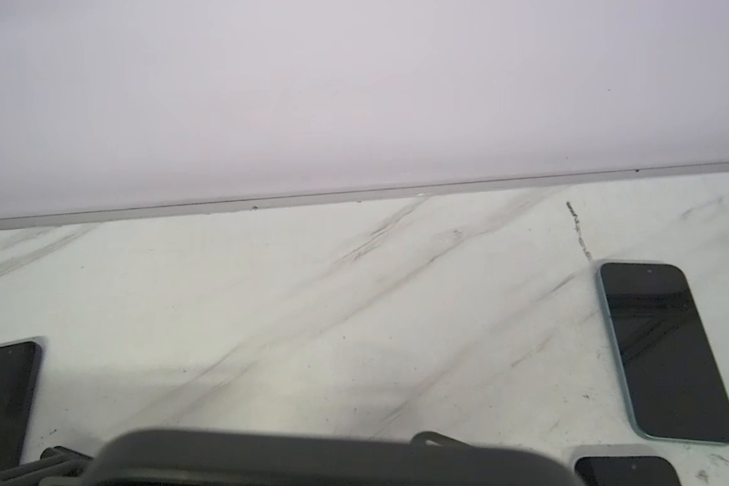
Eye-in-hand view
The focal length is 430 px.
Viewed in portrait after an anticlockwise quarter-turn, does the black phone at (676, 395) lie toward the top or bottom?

top

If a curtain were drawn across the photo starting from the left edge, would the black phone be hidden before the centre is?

no

